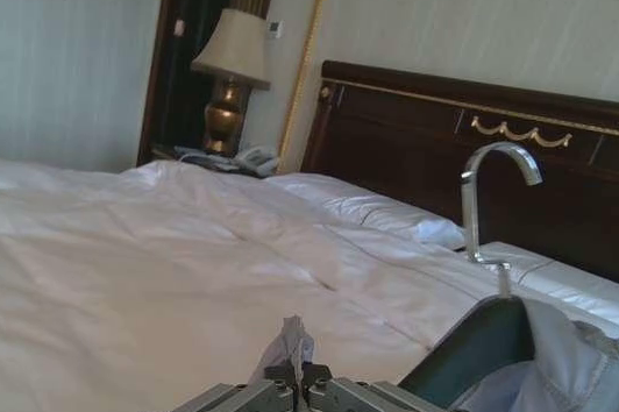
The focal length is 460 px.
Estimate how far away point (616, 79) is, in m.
1.480
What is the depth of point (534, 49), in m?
1.639
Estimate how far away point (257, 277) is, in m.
0.899
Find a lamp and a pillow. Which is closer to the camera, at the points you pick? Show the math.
Lamp: pixel (234, 55), depth ≈ 231.5 cm
Pillow: pixel (357, 206), depth ≈ 174.1 cm
Depths: 174.1 < 231.5
Closer to the camera: pillow
